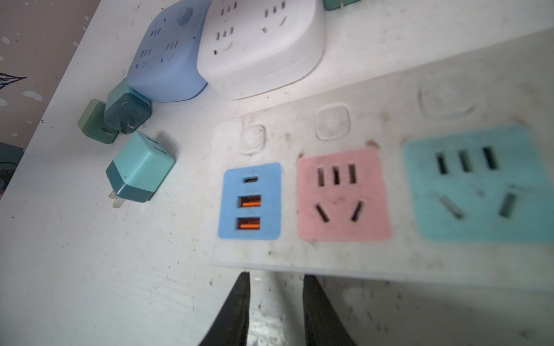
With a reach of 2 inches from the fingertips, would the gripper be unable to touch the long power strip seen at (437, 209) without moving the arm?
Yes.
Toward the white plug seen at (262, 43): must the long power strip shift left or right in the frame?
Left.
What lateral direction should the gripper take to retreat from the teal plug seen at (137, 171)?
Right.
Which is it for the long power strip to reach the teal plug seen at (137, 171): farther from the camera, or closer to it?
Farther.
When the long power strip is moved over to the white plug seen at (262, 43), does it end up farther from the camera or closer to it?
Farther.
